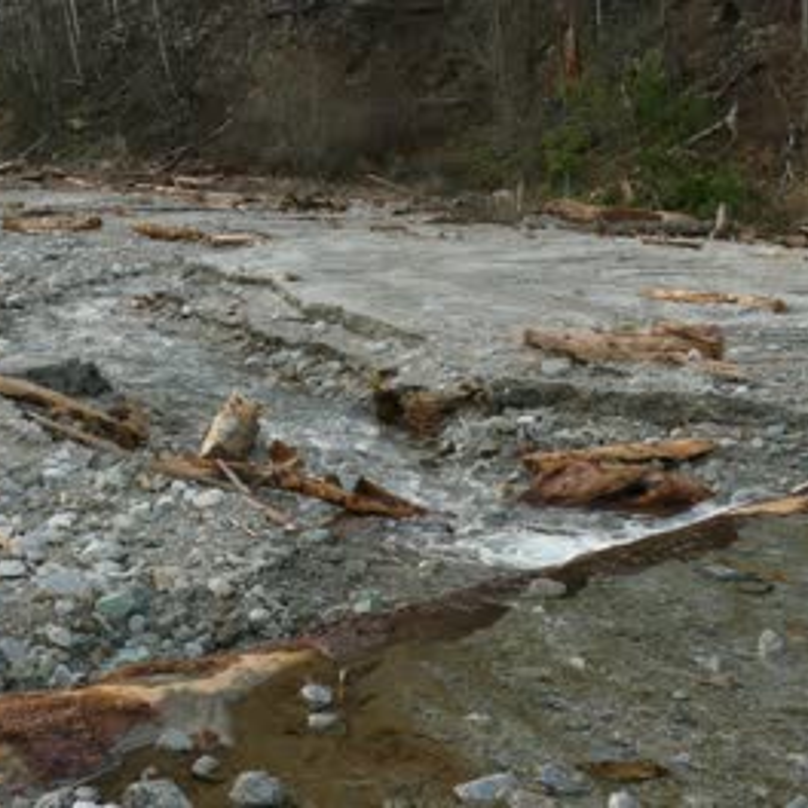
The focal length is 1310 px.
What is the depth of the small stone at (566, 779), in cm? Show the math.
Opposite edges: (535, 777), (590, 784)
True size ≈ 10.9 cm
Apparent size = √((590 − 535)² + (784 − 777)²) = 55 px
Distance = focal length × true size / apparent size = 1310 × 10.9 / 55 = 259.6 cm
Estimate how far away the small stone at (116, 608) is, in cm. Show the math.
Opposite edges: (96, 617), (144, 594)
True size ≈ 14.6 cm
Apparent size = √((144 − 96)² + (617 − 594)²) = 53 px
Distance = focal length × true size / apparent size = 1310 × 14.6 / 53 = 360.9 cm
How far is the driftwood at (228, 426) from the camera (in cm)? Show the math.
Opposite edges: (241, 393), (210, 460)
True size ≈ 27.4 cm
Apparent size = √((241 − 210)² + (460 − 393)²) = 74 px
Distance = focal length × true size / apparent size = 1310 × 27.4 / 74 = 485.1 cm
